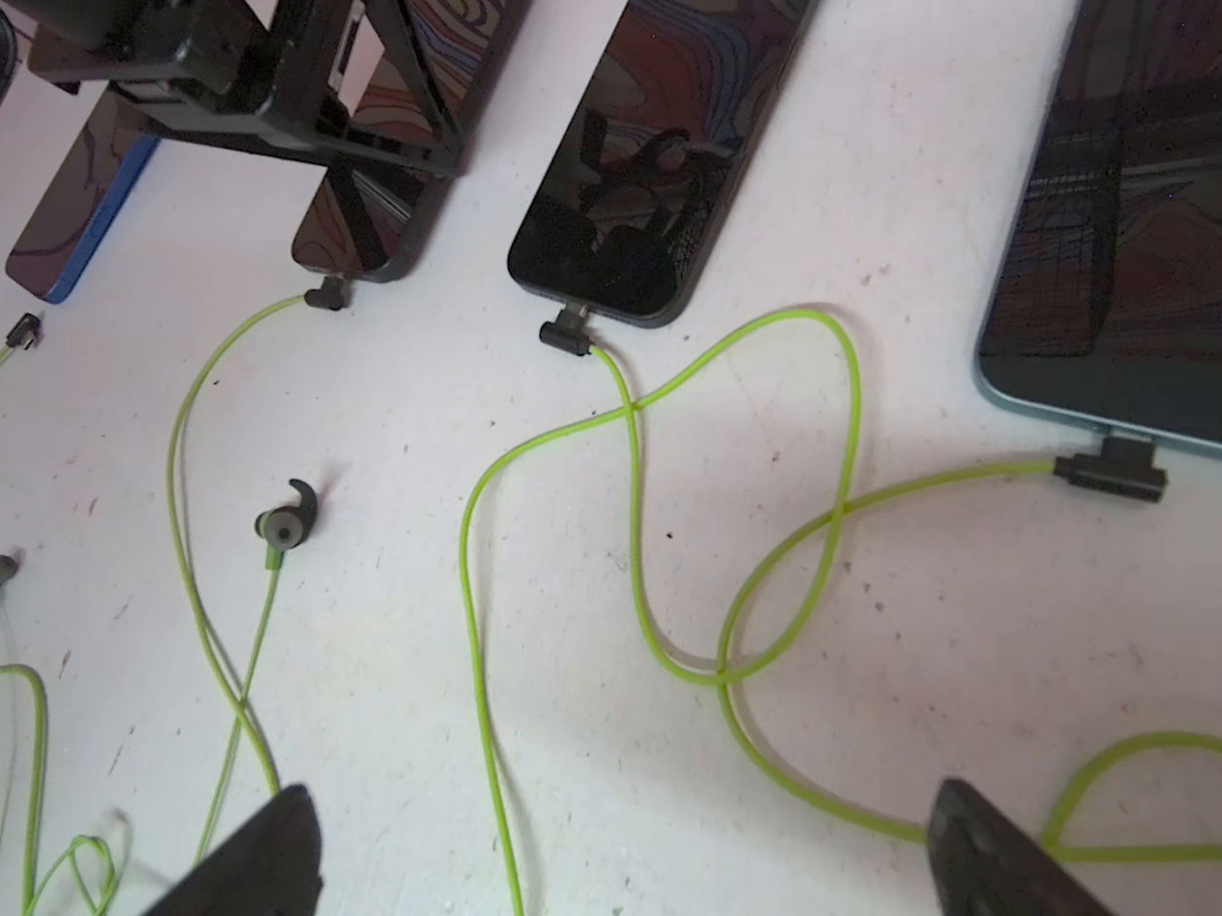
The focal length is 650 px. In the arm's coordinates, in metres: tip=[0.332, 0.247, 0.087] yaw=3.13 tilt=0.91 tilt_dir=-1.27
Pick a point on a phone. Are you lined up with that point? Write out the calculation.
Phone: at (637, 190)
Where the gripper would land if lowered straight down: (744, 785)
Offset right in the picture ~ -0.024 m
Offset up in the picture ~ 0.171 m
Picture right, in the arm's axes = (cos(yaw), sin(yaw)) = (cos(3.13), sin(3.13)) = (-1.000, 0.012)
Picture up, in the arm's axes = (-sin(yaw), cos(yaw)) = (-0.012, -1.000)
Move = offset right * picture right + offset up * picture up = -0.024 * (-1.000, 0.012) + 0.171 * (-0.012, -1.000) = (0.022, -0.171) m
Goal = tip + move = (0.332, 0.247) + (0.022, -0.171) = (0.354, 0.076) m
Length of the move = sqrt(0.022**2 + (-0.171)**2) = 0.172 m
Lined up (within 0.02 m)? 0.172 >= 0.02, so no
